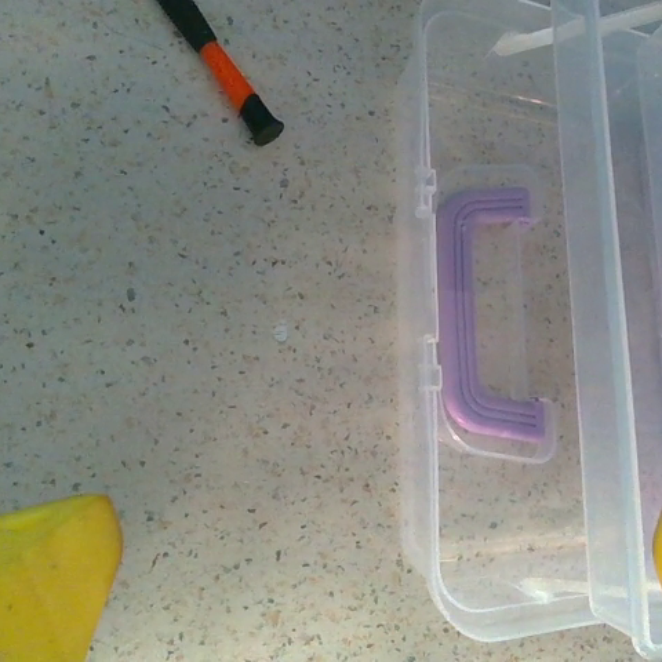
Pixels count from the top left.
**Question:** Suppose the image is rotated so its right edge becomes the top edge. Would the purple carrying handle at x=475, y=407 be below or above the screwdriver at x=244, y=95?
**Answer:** above

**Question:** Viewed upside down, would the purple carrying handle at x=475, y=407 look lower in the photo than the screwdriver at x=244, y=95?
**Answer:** no

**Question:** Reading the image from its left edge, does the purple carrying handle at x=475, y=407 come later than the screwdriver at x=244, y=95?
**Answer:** yes

